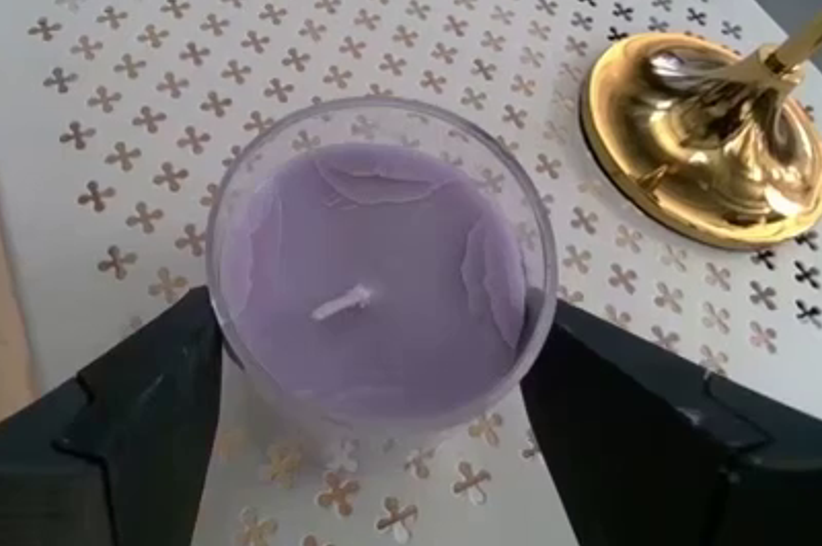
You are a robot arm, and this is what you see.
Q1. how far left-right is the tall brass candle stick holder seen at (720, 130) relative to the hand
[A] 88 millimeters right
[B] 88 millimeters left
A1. [A] 88 millimeters right

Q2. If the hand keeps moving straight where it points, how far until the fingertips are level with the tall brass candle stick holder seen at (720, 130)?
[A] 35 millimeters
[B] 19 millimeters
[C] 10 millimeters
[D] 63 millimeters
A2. [D] 63 millimeters

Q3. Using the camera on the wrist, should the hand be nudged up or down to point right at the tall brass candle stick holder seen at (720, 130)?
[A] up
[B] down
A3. [A] up

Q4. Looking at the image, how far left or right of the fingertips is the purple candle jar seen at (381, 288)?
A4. 1 millimeter left

